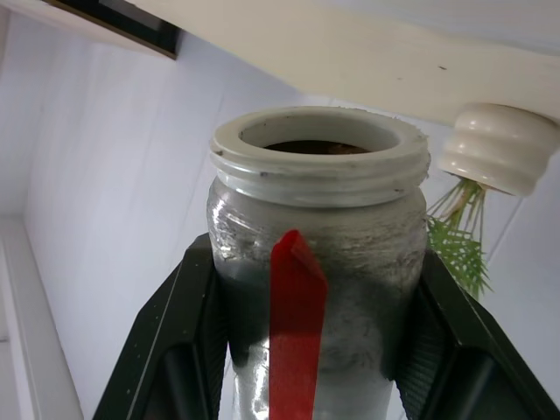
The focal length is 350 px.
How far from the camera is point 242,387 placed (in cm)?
7.9

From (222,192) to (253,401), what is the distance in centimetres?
4.7

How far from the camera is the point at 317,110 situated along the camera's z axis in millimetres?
75

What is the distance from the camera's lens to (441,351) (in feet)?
0.20

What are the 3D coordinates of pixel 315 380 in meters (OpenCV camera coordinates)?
(0.007, 0.033, 0.067)

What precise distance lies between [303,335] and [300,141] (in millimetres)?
41

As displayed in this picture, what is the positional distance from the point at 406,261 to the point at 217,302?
0.04m

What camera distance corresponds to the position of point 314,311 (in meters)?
0.06

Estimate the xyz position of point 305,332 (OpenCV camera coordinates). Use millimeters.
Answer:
(5, 22, 62)

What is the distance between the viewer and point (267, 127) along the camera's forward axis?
0.07m

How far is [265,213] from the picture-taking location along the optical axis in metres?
0.06

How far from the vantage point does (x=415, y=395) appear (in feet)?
0.23

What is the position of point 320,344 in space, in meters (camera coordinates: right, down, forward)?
(0.007, 0.025, 0.064)

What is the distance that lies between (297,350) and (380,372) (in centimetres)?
2.1

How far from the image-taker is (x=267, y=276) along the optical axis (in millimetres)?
62

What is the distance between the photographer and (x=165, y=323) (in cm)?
6.1

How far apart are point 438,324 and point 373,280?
1.5cm

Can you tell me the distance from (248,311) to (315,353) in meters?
0.01
